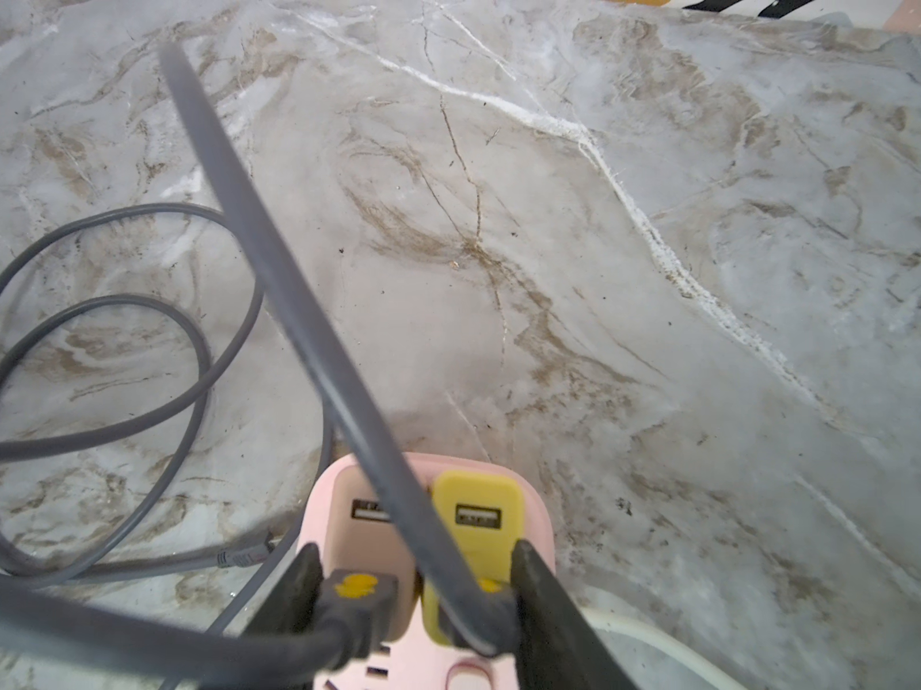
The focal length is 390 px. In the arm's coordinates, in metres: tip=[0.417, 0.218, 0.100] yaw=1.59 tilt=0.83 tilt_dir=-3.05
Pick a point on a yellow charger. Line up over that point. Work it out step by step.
Yellow charger: at (477, 501)
Going straight down, the gripper lands at: (419, 563)
Error right in the picture ≈ 0.015 m
Error up in the picture ≈ 0.013 m
Picture right, in the arm's axes = (cos(yaw), sin(yaw)) = (cos(1.59), sin(1.59)) = (-0.019, 1.000)
Picture up, in the arm's axes = (-sin(yaw), cos(yaw)) = (-1.000, -0.019)
Move = error right × picture right + error up × picture up = 0.015 × (-0.019, 1.000) + 0.013 × (-1.000, -0.019) = (-0.013, 0.015) m
Target = tip + move = (0.417, 0.218) + (-0.013, 0.015) = (0.404, 0.233) m
Distance to move = √((-0.013)² + 0.015²) = 0.01985 m
Already lined up (within 0.02 m)? 0.01985 < 0.02, so yes
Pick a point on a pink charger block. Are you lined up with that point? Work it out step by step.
Pink charger block: at (419, 664)
Going straight down, the gripper lands at: (419, 563)
Error right in the picture ≈ -0.003 m
Error up in the picture ≈ -0.036 m
Picture right, in the arm's axes = (cos(yaw), sin(yaw)) = (cos(1.59), sin(1.59)) = (-0.019, 1.000)
Picture up, in the arm's axes = (-sin(yaw), cos(yaw)) = (-1.000, -0.019)
Move = error right × picture right + error up × picture up = -0.003 × (-0.019, 1.000) + (-0.036) × (-1.000, -0.019) = (0.036, -0.002) m
Target = tip + move = (0.417, 0.218) + (0.036, -0.002) = (0.453, 0.216) m
Distance to move = √(0.036² + (-0.002)²) = 0.036 m
Lined up (within 0.02 m)? 0.036 ≥ 0.02, so no
